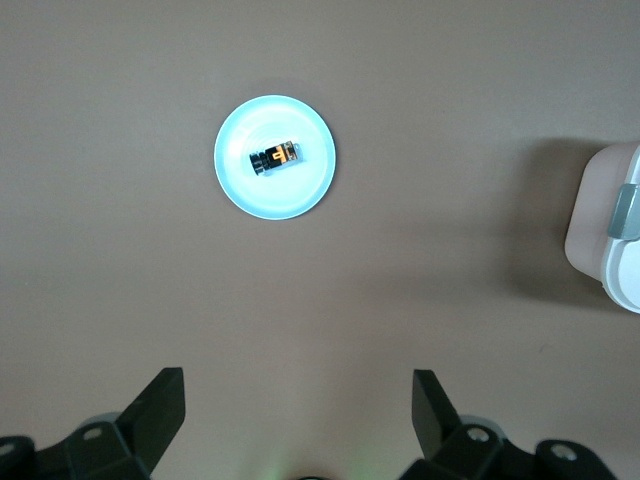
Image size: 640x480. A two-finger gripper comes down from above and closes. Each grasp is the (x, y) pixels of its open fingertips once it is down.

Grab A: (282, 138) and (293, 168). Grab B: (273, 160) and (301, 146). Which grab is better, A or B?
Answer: A

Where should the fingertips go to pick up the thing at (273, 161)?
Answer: [[270, 142], [281, 173]]

